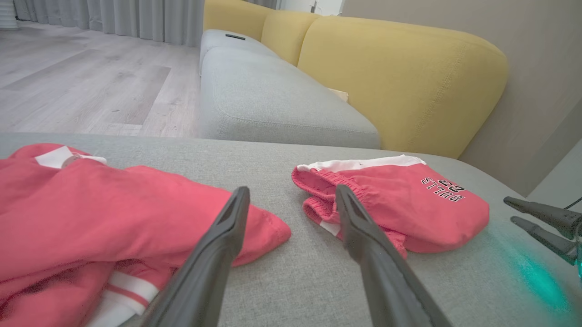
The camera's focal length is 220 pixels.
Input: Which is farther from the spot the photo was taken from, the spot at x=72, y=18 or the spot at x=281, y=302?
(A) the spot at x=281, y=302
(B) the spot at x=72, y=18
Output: (B) the spot at x=72, y=18
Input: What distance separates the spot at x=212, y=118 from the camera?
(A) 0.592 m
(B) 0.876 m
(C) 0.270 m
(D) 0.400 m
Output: (A) 0.592 m
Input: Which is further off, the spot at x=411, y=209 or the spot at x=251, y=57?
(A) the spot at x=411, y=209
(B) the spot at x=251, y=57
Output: (B) the spot at x=251, y=57
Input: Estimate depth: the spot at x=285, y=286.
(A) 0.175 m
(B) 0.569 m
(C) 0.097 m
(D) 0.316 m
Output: (A) 0.175 m
